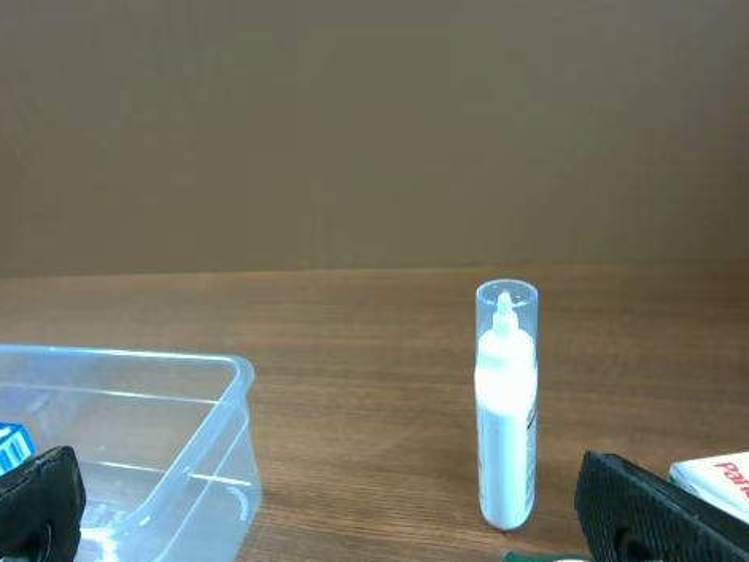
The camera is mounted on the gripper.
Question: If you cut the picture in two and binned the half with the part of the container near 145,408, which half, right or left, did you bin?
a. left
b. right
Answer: a

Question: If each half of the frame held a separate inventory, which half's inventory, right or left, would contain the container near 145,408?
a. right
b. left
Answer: b

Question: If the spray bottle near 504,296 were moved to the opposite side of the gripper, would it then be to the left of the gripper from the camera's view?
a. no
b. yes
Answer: b

